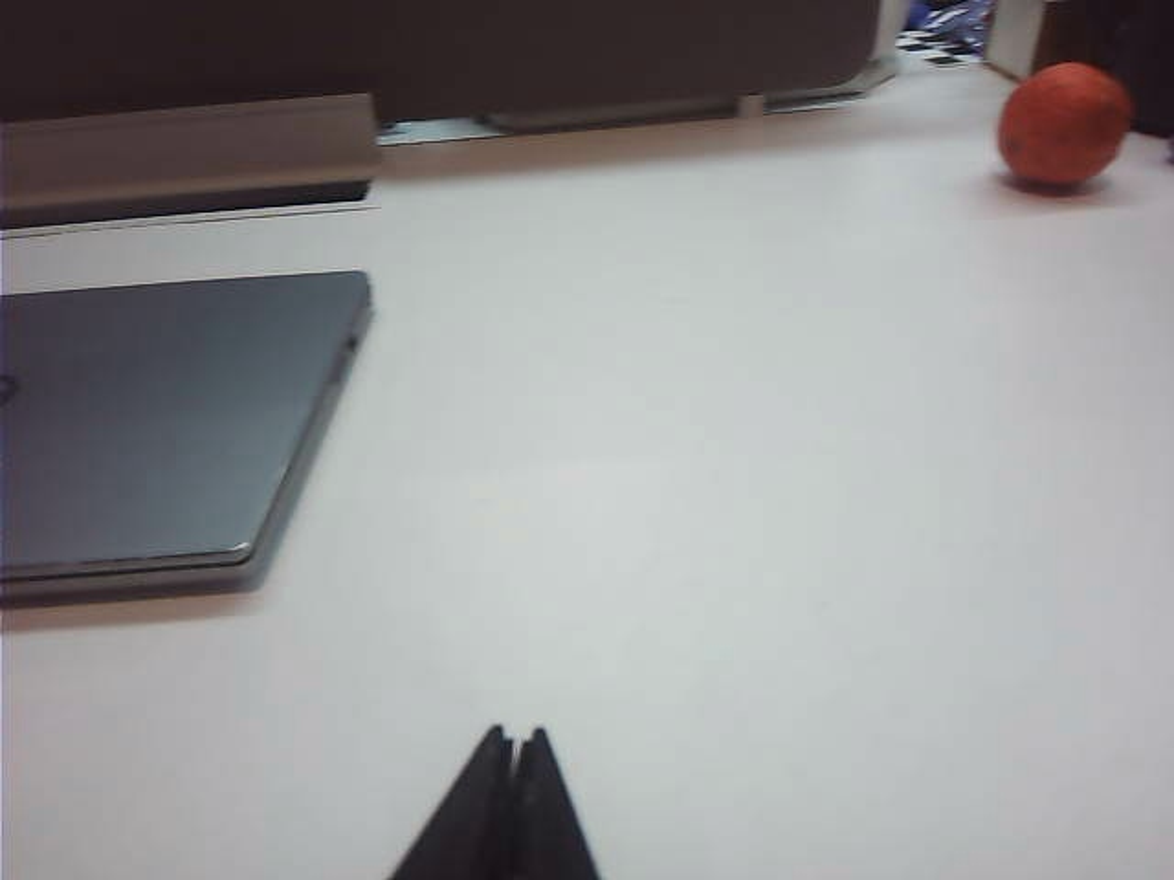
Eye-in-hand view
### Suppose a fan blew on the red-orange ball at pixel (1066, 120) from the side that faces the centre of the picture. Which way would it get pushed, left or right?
right

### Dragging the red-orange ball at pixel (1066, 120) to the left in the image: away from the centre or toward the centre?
toward the centre

